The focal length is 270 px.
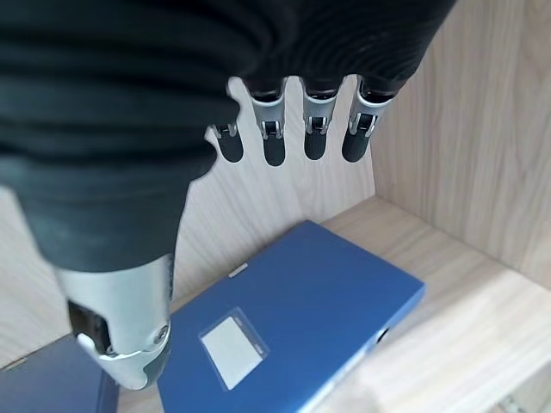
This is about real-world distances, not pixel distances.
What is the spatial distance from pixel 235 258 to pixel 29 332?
0.323 m

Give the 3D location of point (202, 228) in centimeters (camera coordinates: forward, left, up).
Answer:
(43.3, 9.6, -1.5)

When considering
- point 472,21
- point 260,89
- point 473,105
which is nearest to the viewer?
point 260,89

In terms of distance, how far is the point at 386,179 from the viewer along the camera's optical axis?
487mm

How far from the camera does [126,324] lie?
0.067m

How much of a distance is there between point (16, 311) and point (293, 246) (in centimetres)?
40.8

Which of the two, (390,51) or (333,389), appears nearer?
(390,51)

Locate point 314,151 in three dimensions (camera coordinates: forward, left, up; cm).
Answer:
(17.4, -3.3, 4.3)

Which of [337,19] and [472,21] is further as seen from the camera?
[472,21]

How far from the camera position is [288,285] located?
1.257ft

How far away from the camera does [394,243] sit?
43.1 centimetres

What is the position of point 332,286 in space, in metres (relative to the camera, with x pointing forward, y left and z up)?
(0.359, -0.092, -0.089)

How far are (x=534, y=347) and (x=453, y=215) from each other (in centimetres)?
18.0

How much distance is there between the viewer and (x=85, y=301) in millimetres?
61

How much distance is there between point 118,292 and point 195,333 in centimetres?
34.5

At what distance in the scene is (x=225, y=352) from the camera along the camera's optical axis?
1.098ft

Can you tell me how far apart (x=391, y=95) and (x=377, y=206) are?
1.374 ft

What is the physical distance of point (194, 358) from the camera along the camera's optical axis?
0.343m

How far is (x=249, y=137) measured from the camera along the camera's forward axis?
0.397m

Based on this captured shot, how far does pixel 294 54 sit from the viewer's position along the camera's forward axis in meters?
0.072

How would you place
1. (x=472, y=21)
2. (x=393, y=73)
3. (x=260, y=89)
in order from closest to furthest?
(x=393, y=73), (x=260, y=89), (x=472, y=21)

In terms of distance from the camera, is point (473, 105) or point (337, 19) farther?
point (473, 105)

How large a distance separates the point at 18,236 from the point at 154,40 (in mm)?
415
